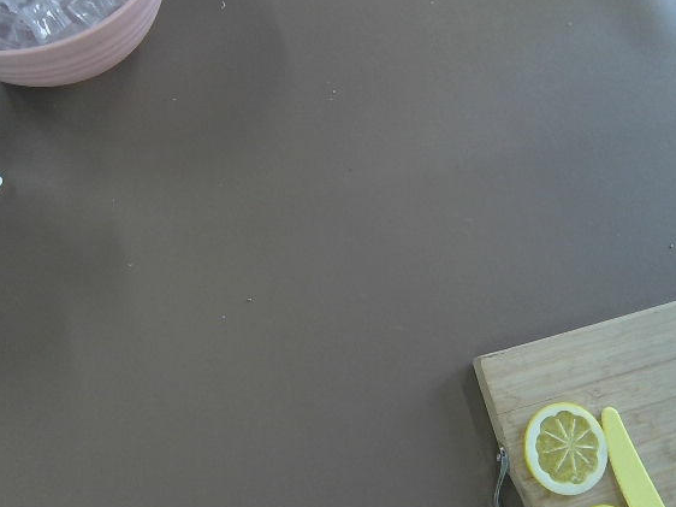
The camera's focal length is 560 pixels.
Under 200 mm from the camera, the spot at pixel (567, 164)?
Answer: no
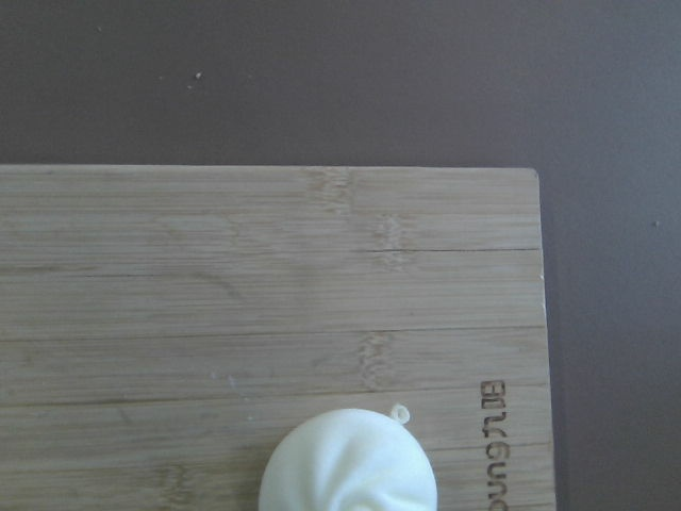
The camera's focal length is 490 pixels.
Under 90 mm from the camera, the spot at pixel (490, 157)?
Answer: no
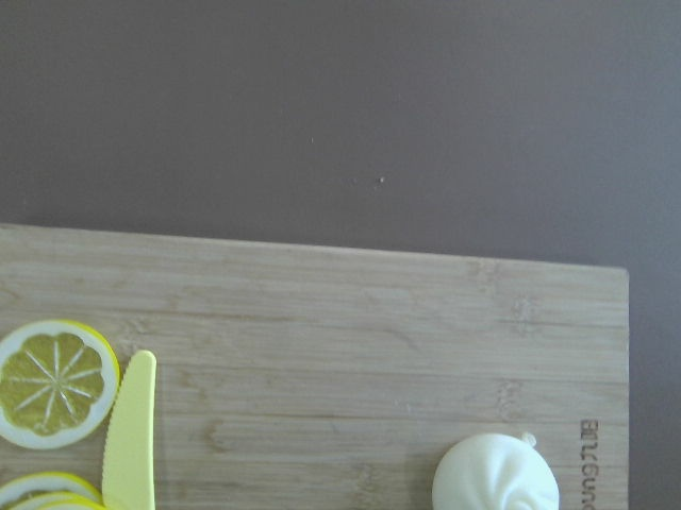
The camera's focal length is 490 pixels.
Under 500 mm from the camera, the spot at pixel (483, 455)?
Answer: yes
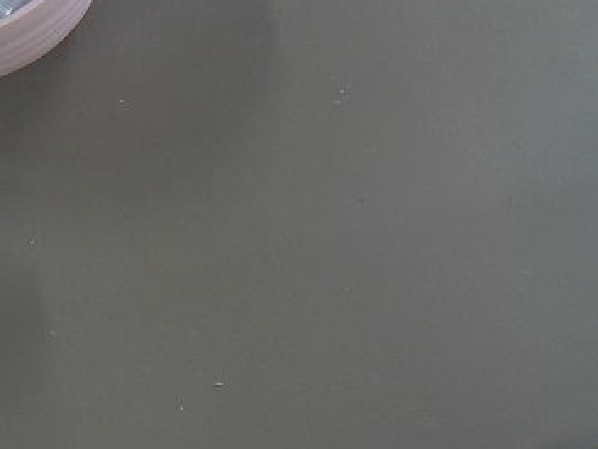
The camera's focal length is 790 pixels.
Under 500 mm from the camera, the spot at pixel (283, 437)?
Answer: yes
